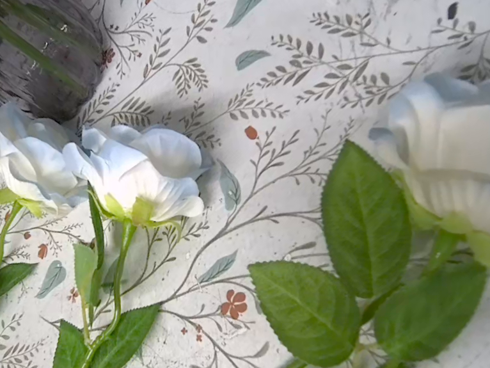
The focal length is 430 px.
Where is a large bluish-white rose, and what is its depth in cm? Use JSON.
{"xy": [142, 170], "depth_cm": 23.1}
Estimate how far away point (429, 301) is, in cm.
17.0
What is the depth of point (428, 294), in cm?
17.0
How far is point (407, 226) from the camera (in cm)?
17.3
